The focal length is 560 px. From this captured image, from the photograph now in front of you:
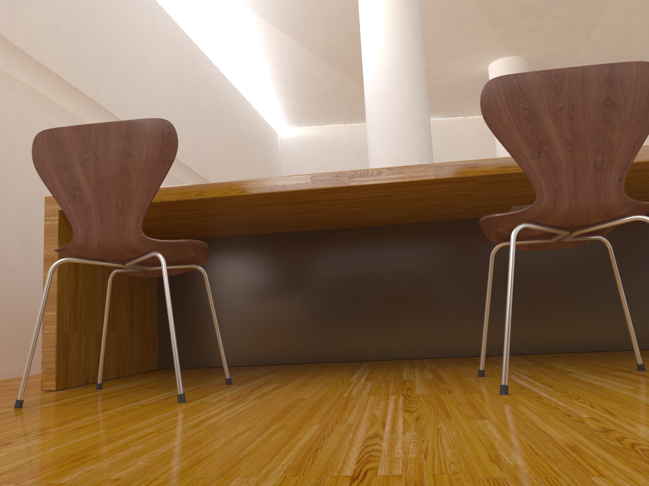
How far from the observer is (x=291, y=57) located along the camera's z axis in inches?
241

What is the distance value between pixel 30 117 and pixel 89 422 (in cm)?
200

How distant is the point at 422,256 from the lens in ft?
7.61

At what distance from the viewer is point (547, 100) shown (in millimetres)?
1223

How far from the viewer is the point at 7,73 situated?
2783 mm

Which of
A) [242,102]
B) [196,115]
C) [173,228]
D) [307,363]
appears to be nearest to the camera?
[173,228]

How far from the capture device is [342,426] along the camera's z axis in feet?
2.93

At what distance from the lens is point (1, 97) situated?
2404 millimetres

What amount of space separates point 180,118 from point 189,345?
254cm

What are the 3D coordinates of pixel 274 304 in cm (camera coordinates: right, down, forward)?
(-21, 26, 238)

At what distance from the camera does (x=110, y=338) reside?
2037 mm

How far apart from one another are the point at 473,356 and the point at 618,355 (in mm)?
526

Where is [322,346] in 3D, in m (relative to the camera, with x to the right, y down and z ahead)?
(-0.01, 0.43, 2.33)

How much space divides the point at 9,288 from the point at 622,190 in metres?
2.31

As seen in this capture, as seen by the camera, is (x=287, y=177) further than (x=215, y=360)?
No

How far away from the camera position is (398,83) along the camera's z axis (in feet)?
11.9

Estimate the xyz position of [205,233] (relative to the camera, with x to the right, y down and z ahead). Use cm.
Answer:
(-50, -4, 235)

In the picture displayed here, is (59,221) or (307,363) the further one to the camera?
(307,363)

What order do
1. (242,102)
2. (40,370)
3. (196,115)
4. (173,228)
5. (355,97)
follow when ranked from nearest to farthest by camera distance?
1. (173,228)
2. (40,370)
3. (196,115)
4. (242,102)
5. (355,97)

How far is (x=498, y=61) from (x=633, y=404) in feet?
19.7

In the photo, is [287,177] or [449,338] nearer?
[287,177]

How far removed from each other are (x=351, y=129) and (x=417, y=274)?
20.3ft

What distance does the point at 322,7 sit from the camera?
17.0 ft
